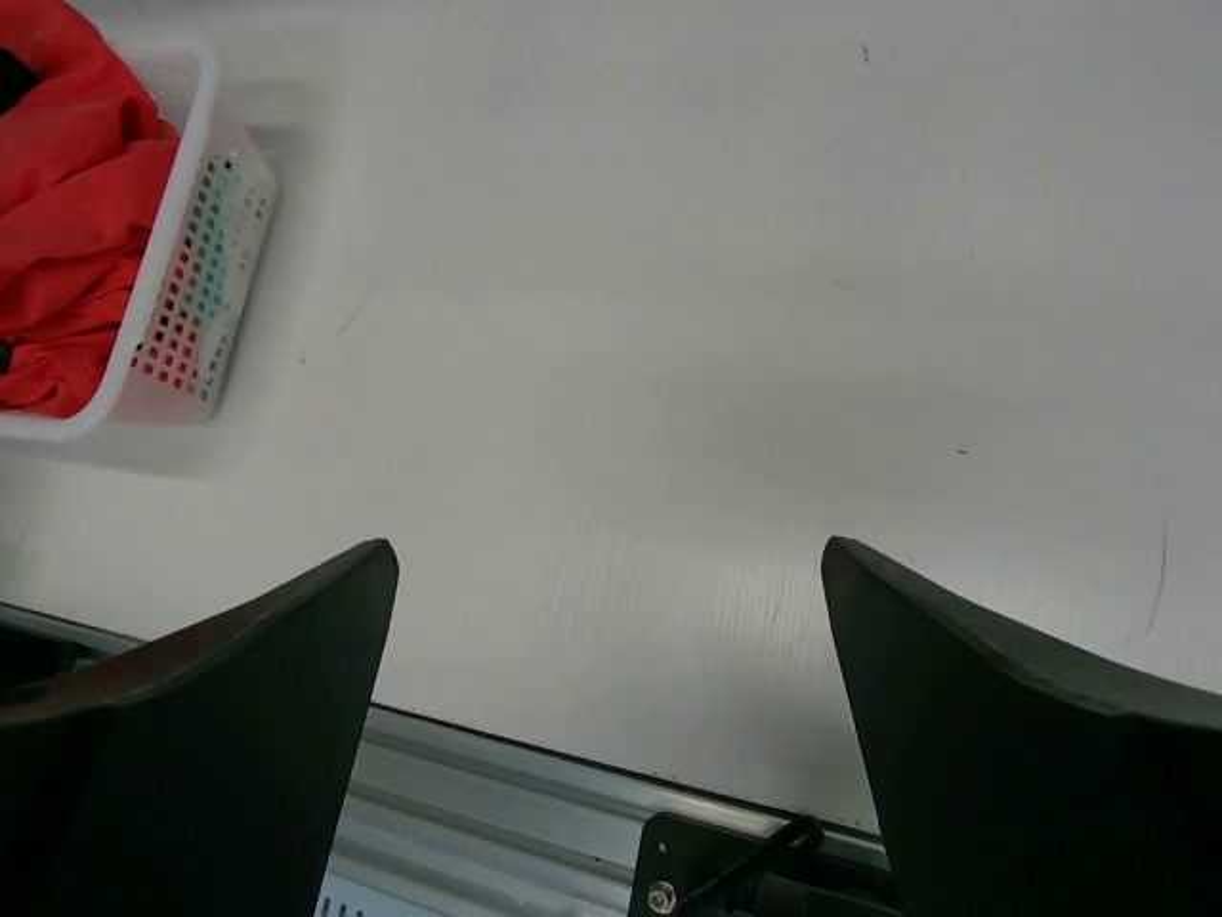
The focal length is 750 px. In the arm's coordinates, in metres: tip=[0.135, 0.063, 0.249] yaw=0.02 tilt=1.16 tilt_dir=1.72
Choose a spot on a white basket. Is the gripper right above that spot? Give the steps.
White basket: at (193, 281)
Where the gripper would land: (756, 623)
Gap right in the picture ~ -0.335 m
Gap up in the picture ~ 0.215 m
Picture right, in the arm's axes = (cos(yaw), sin(yaw)) = (cos(0.02), sin(0.02)) = (1.000, 0.020)
Picture up, in the arm's axes = (-sin(yaw), cos(yaw)) = (-0.020, 1.000)
Move = gap right * picture right + gap up * picture up = -0.335 * (1.000, 0.020) + 0.215 * (-0.020, 1.000) = (-0.339, 0.208) m
Target = tip + move = (0.135, 0.063) + (-0.339, 0.208) = (-0.204, 0.271) m
Distance to move = sqrt((-0.339)**2 + 0.208**2) = 0.398 m
Lined up (within 0.02 m)? 0.398 >= 0.02, so no
